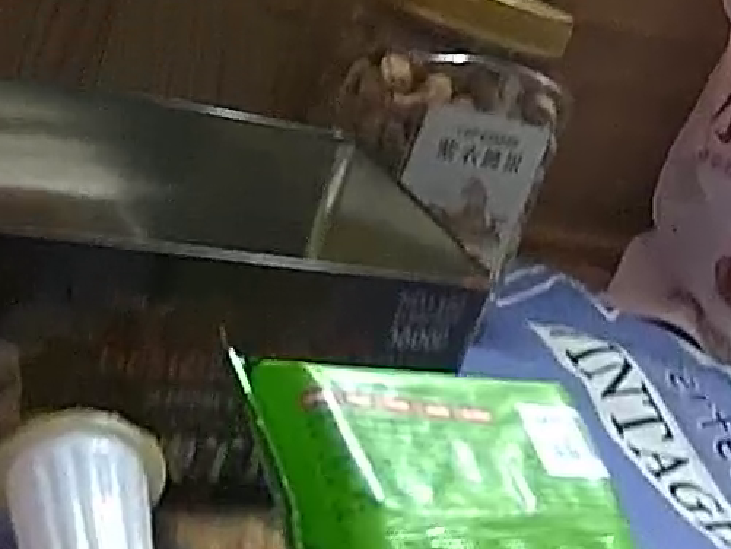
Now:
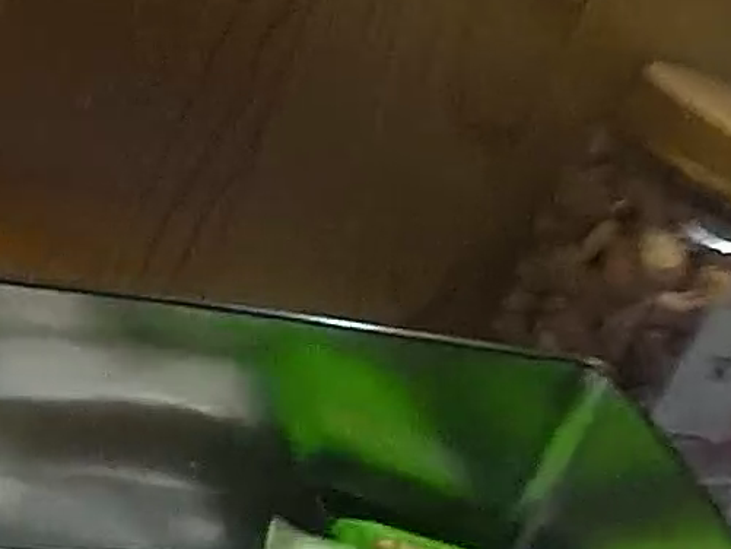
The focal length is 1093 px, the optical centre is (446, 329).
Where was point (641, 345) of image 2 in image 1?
[386, 134]
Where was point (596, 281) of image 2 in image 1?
[354, 100]
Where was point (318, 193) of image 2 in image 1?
[158, 61]
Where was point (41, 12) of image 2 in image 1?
out of view
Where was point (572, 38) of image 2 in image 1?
out of view
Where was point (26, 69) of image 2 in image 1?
out of view
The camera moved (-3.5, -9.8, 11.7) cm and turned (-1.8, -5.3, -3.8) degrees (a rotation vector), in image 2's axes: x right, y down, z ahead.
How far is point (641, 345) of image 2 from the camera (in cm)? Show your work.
Same point in image 1: (386, 134)
Lens distortion: small
Without the rotation = (386, 134) rotated by (1.8, 5.3, 3.8) degrees = (501, 98)
Shift in y = 98 - 345 = -247 px
Pixels from centre = 98 - 329 = -231 px
Depth = (focal length * move down - pixels from centre * move ahead) / shift = (1093 * (-9.8) - (-231) * 11.7) / (-247) = (-10711.4 - (-2702.7)) / (-247) = -8008.7 / (-247) = 32.4 cm
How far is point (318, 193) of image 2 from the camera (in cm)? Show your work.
Same point in image 1: (158, 61)
Lens distortion: too large to triangulate
Depth ≈ 35.8 cm
